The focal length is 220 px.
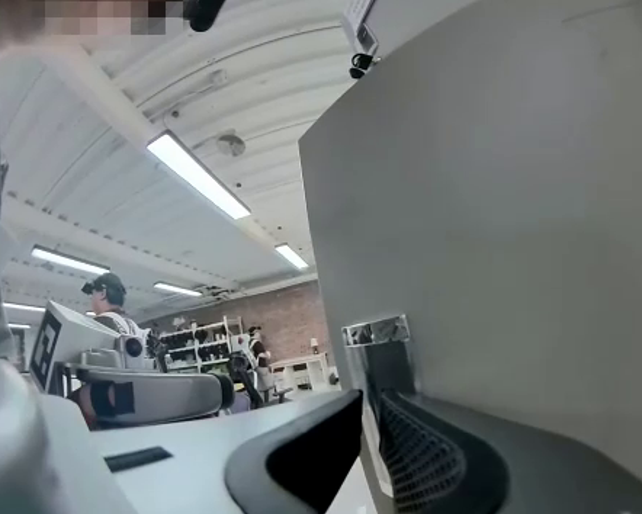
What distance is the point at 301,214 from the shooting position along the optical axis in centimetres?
330.0

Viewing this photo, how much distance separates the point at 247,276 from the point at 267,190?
3103 mm

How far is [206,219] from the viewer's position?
9.608 ft

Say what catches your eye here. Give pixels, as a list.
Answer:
- locker door (610, 208)

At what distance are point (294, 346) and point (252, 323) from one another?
3.897 feet

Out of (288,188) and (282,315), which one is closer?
(288,188)

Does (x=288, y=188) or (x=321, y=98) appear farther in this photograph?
(x=288, y=188)

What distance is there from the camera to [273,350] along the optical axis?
4859 mm

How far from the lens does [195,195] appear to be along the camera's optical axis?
2.43 meters

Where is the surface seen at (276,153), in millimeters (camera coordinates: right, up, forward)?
(-461, 1021, 2139)

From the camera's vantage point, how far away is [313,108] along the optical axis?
5.606 ft

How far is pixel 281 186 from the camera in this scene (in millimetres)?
2641

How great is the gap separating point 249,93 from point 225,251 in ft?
9.39

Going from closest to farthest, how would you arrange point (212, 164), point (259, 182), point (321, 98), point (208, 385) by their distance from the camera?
point (208, 385) < point (321, 98) < point (212, 164) < point (259, 182)

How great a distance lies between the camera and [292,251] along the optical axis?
369.4 cm

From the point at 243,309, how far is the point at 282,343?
1307 millimetres

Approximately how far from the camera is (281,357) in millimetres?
4769

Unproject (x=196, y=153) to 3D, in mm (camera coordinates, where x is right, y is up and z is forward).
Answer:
(-1173, 958, 1923)
